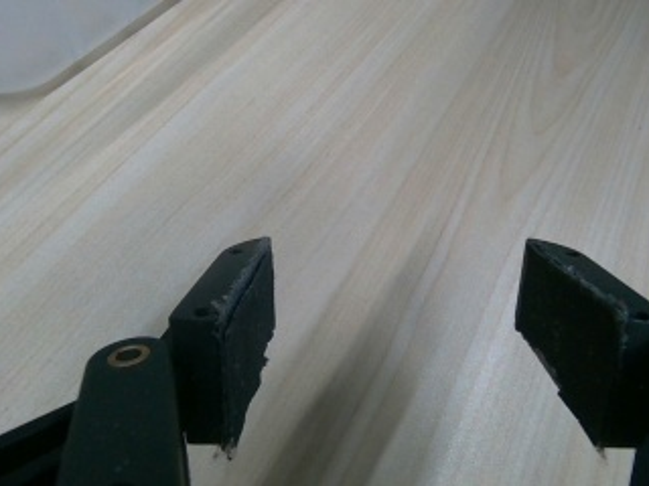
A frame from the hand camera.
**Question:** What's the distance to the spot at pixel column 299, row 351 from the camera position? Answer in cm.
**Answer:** 13.1 cm

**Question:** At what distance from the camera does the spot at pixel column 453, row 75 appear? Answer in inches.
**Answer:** 7.4 in

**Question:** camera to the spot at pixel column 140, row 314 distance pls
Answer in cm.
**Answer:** 13.0 cm

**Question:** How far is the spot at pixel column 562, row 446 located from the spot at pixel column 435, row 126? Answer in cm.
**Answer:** 12.1 cm

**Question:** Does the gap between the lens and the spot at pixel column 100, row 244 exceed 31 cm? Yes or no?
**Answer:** No

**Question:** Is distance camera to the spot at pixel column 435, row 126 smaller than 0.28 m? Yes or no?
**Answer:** Yes

